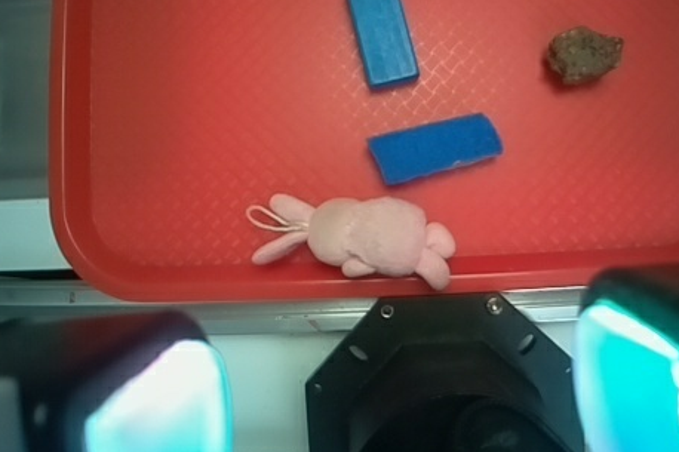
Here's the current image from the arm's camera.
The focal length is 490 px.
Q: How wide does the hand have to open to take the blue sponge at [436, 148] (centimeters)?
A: 3 cm
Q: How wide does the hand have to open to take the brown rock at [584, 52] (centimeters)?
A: 4 cm
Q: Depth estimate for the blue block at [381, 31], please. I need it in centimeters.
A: 28 cm
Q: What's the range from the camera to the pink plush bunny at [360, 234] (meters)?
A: 0.25 m
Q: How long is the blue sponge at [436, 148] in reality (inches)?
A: 3 in
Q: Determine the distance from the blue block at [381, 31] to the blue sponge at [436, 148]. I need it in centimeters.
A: 8 cm
